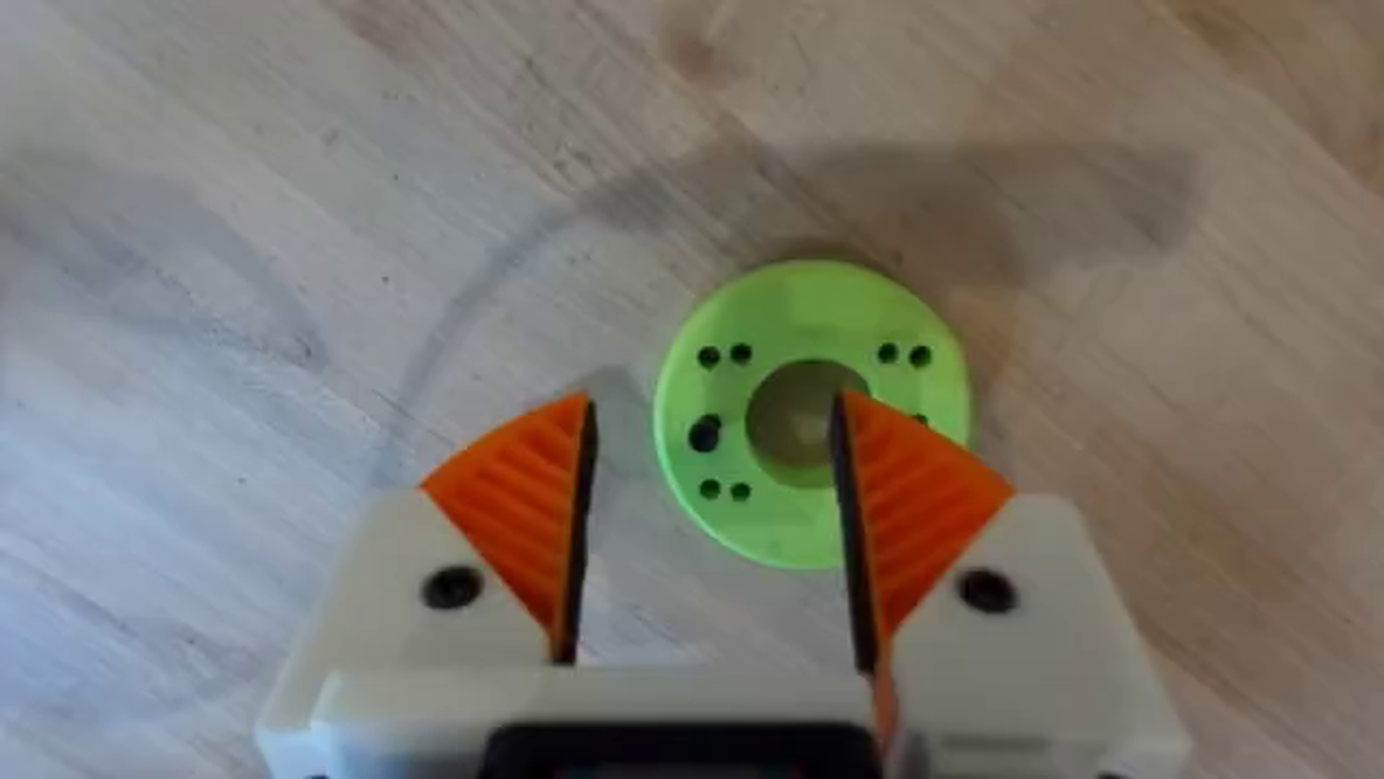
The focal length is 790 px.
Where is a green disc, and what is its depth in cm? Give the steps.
Pixel: (809, 327)
Edges: (690, 512), (914, 295)
Span in pixels = √((914 − 690)² + (512 − 295)²) = 312 px
Physical span ≈ 8.6 cm
Depth = focal length × physical span / span in pixels = 790 × 8.6 / 312 = 21.8 cm
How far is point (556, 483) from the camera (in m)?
0.17
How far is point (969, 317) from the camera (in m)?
0.23
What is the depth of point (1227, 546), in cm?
24.2
